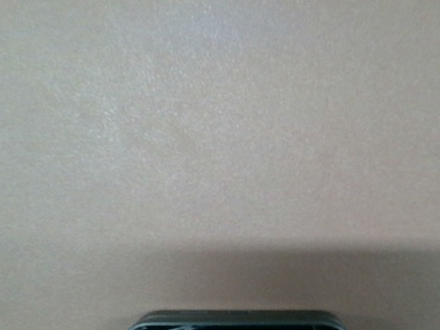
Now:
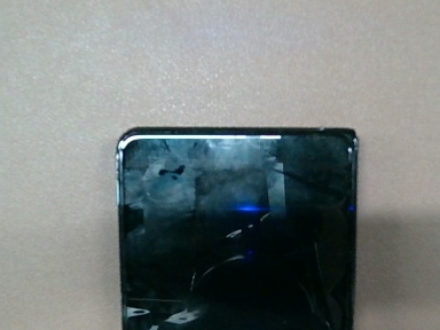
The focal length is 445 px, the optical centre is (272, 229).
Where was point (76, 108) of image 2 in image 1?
[87, 213]
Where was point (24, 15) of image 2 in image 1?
[46, 128]
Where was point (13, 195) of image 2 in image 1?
[23, 290]
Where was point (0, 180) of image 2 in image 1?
[12, 276]
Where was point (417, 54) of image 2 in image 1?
[407, 176]
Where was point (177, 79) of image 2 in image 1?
[181, 191]
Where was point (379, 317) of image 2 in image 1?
out of view
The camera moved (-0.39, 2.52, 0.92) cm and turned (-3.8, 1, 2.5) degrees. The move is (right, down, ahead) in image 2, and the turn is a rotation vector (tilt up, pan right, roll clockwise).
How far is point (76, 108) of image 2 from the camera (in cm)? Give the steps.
In image 1: (87, 213)
Lens distortion: small
Without the rotation = (87, 213) rotated by (3.8, -1, -2.5) degrees = (76, 191)
Disparity in y = 191 - 108 = 83 px
Pixels from centre = 191 - 229 = -38 px
Depth = (focal length × move down - pixels from centre × move ahead) / disparity = (445 × 2.52 - (-38) × 0.92) / 83 = (1121.4 - (-34.96)) / 83 = 1156.36 / 83 = 13.9 cm
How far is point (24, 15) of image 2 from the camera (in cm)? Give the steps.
In image 1: (46, 128)
Lens distortion: small
Without the rotation = (46, 128) rotated by (3.8, -1, -2.5) degrees = (27, 106)
Disparity in y = 106 - 15 = 91 px
Pixels from centre = 106 - 229 = -123 px
Depth = (focal length × move down - pixels from centre × move ahead) / disparity = (445 × 2.52 - (-123) × 0.92) / 91 = (1121.4 - (-113.16)) / 91 = 1234.56 / 91 = 13.6 cm
